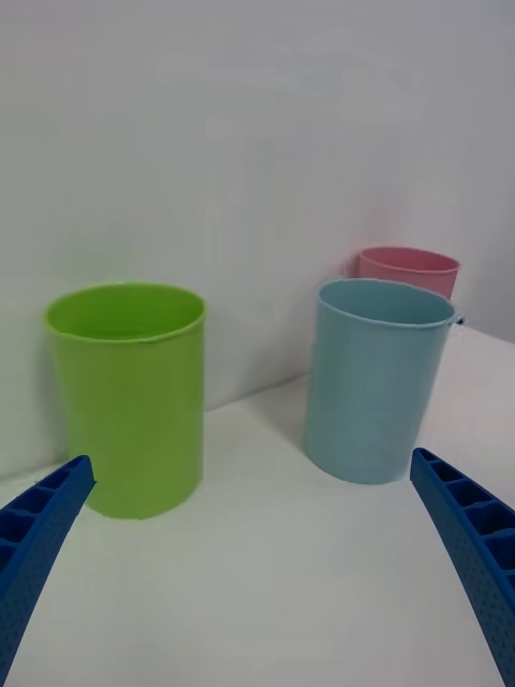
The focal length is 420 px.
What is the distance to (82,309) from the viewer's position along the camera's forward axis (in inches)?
18.59

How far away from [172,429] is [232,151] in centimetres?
34.9

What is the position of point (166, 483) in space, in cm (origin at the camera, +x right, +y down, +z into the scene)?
(-9.8, 15.2, 46.4)

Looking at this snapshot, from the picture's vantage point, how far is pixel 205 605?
386mm

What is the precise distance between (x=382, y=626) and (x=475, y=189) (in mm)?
850

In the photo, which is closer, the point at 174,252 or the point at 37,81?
the point at 37,81

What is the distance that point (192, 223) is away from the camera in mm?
537

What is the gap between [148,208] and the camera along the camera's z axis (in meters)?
0.494

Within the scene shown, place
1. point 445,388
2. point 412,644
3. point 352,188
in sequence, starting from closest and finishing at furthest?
1. point 412,644
2. point 352,188
3. point 445,388

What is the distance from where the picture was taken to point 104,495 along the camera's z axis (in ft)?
1.492

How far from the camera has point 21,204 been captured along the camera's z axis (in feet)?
1.367

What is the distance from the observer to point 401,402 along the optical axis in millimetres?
486

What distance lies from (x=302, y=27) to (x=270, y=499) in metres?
0.586

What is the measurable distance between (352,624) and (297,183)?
1.775 ft

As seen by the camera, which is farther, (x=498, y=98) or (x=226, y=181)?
(x=498, y=98)

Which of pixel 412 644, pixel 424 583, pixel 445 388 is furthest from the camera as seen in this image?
pixel 445 388

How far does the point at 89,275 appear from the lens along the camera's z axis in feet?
1.584

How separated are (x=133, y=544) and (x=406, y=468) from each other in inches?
13.80

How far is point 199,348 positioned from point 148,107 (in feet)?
0.873

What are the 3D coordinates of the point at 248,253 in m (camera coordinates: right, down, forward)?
(-0.011, -0.132, 0.605)

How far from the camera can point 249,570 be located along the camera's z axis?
420 mm

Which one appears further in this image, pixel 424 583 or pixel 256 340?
pixel 256 340

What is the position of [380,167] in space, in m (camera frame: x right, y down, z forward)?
(0.207, -0.296, 0.698)
